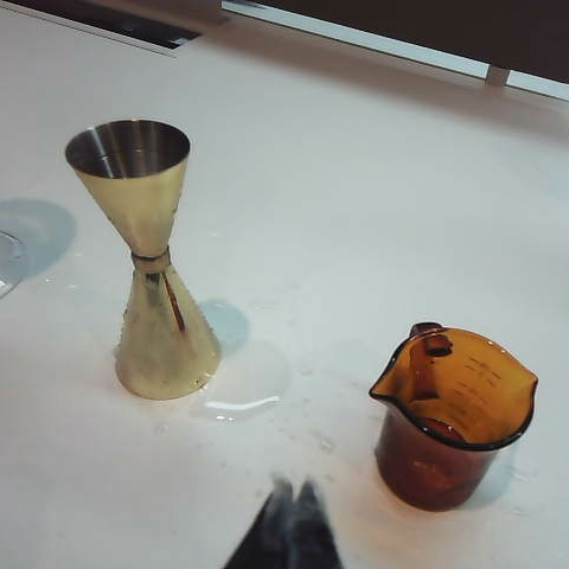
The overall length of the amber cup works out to 78 mm.
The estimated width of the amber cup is 51 mm.
